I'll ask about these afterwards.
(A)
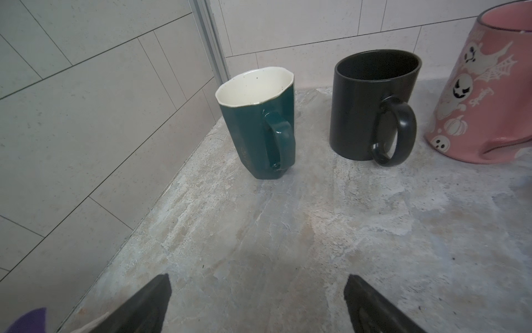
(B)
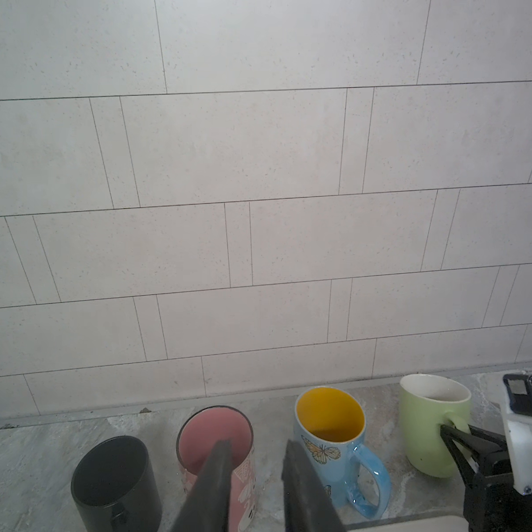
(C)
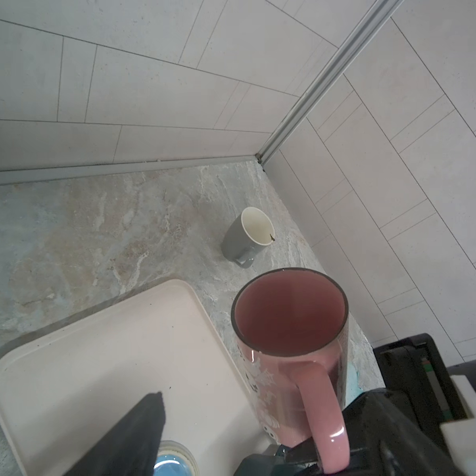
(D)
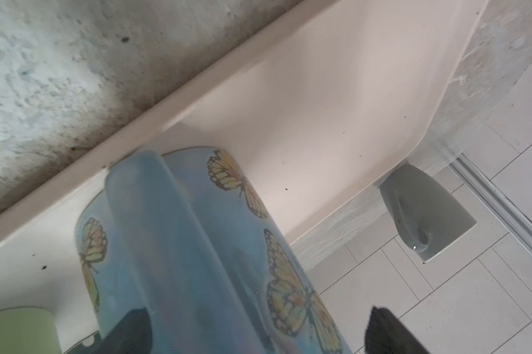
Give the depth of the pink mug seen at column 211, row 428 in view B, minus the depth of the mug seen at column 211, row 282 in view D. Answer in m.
0.273 m

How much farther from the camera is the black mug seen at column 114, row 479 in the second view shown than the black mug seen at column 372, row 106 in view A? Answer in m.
0.179 m

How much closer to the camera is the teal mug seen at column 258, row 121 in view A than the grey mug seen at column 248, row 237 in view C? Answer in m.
0.311 m

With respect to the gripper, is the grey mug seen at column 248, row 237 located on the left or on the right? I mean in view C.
left

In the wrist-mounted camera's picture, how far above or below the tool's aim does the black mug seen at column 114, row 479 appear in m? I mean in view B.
down 0.284 m

